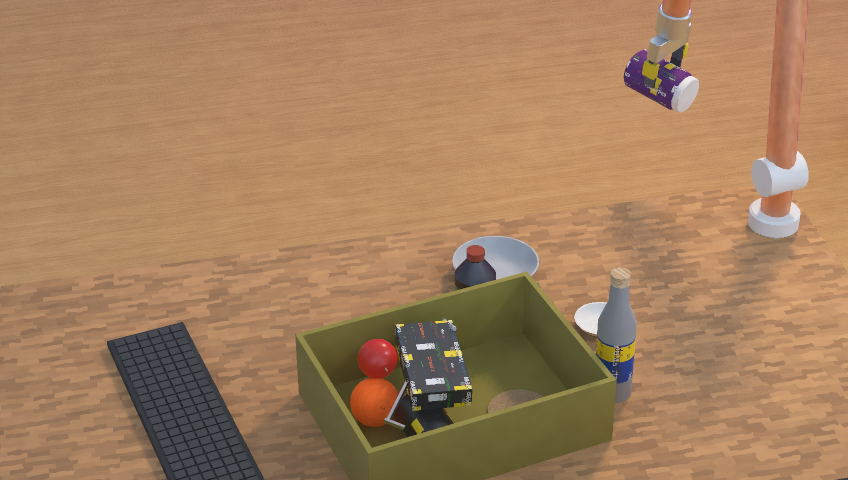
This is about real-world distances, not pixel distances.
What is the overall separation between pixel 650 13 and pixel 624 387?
288.8cm

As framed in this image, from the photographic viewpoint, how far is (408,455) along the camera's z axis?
2.53m

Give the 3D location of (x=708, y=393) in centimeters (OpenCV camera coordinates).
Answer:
(45.0, 24.3, 278.2)

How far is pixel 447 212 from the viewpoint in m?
4.57

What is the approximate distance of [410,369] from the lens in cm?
265.9

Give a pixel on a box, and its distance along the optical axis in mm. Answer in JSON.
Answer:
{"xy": [432, 365], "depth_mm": 2668}

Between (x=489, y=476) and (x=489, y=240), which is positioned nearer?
(x=489, y=476)

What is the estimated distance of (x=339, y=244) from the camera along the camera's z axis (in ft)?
10.24

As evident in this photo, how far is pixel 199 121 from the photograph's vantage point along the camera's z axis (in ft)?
16.23

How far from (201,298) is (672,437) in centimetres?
84.1

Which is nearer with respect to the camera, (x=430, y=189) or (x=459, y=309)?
(x=459, y=309)

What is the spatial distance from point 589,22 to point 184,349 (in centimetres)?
284.0

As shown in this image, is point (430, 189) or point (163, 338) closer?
point (163, 338)

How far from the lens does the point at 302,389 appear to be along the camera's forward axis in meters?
2.76

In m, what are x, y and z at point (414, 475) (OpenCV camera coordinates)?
(-0.014, 0.343, 2.557)

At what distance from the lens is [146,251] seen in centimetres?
443.4

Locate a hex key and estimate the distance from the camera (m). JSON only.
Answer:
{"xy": [395, 407], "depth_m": 2.610}

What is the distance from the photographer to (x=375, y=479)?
2.53 m

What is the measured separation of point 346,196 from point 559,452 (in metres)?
2.06
